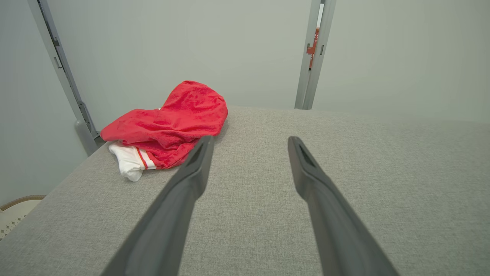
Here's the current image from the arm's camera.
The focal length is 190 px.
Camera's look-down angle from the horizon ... 37°
